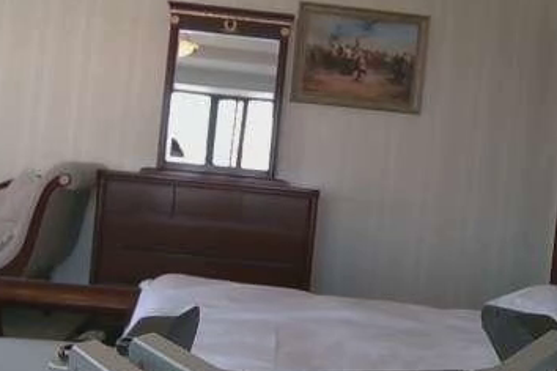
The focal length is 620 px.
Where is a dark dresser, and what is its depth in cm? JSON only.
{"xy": [164, 222], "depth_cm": 325.0}
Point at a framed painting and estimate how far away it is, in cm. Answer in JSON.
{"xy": [359, 57], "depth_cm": 380.0}
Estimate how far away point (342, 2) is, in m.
3.795
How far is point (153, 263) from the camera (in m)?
3.249
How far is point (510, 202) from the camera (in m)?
3.895
